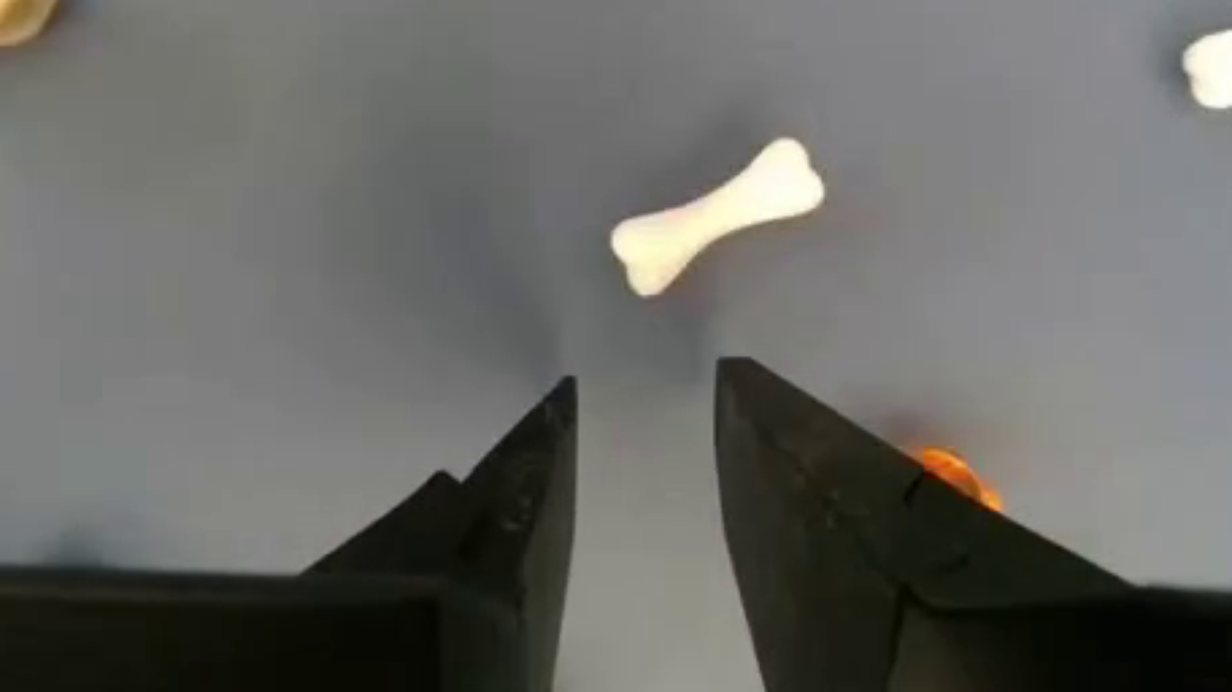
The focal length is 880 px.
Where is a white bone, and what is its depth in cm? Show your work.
Position in the image: (720, 217)
Edge pixels: (624, 266), (812, 166)
Size in pixels = √((812 − 624)² + (266 − 166)²) = 213 px
Physical size ≈ 2.4 cm
Distance = focal length × physical size ÷ size in pixels = 880 × 2.4 ÷ 213 = 9.9 cm
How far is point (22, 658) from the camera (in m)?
0.036
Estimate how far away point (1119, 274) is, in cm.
11.4
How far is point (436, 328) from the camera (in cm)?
10.3
